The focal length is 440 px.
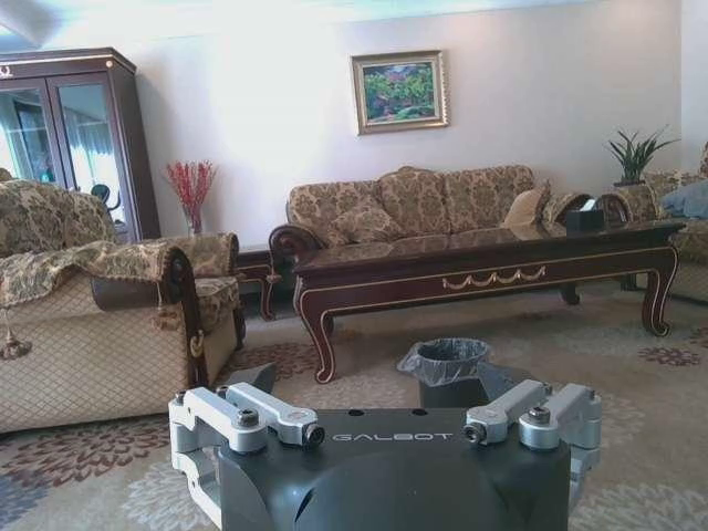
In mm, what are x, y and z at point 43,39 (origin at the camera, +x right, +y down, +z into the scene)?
(-2511, -1872, 3479)

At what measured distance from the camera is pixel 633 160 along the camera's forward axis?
3669mm

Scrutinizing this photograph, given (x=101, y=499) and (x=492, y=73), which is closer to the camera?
(x=101, y=499)

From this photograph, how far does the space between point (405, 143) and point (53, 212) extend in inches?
108.25

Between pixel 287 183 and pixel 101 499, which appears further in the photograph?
pixel 287 183

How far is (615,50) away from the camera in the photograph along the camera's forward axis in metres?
3.836

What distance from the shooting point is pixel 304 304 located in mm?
1803

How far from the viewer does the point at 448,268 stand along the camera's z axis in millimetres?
1830

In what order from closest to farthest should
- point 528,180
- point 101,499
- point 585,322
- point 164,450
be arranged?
point 101,499 < point 164,450 < point 585,322 < point 528,180

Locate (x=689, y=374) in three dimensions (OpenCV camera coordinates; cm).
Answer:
(119.9, 36.9, 155.2)

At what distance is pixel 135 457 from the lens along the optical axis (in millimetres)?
1391

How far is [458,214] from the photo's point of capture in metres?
3.557

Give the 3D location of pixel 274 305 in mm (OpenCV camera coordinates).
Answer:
(-647, 273, 3493)

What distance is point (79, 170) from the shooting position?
10.796ft

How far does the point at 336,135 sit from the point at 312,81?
19.25 inches

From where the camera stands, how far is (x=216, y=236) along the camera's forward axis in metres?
2.306

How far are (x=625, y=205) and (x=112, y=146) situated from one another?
3.596 meters

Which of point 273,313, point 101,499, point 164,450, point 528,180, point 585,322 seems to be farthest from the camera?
point 528,180

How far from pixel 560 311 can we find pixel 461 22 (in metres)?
2.660

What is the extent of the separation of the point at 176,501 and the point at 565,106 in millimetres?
4148

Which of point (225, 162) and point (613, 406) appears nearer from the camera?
point (613, 406)

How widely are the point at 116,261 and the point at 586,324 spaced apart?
7.075 feet

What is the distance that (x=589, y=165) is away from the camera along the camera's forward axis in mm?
3935
